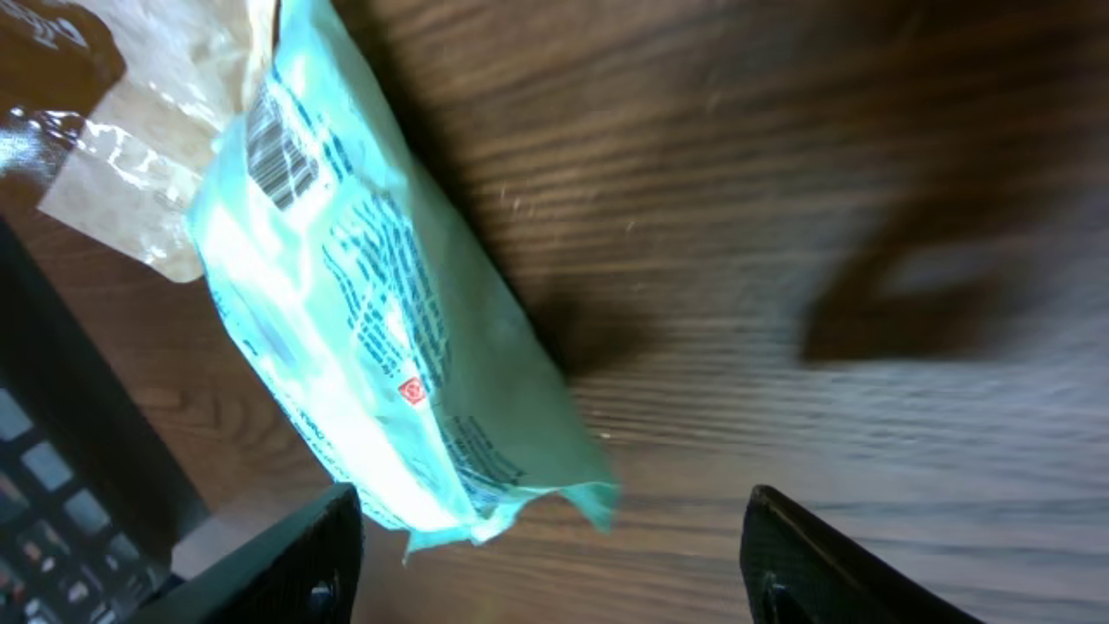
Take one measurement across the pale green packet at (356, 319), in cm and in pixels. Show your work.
True size ≈ 5.8 cm
Edge pixels: (263, 378), (478, 244)
Apparent size = √((478 - 263)² + (378 - 244)²) = 253 px
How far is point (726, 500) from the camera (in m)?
0.139
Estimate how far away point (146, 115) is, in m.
0.147
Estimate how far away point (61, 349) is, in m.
0.325
